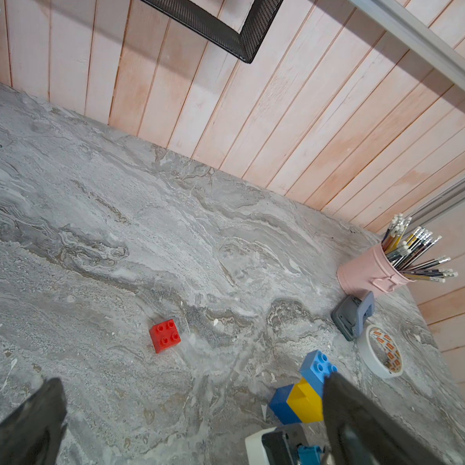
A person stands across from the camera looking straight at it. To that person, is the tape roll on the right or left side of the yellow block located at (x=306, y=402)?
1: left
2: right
1
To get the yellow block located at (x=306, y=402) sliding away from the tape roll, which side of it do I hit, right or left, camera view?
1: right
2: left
1
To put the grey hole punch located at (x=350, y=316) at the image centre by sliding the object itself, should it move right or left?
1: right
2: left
2
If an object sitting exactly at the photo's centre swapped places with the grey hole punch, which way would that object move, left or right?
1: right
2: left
1
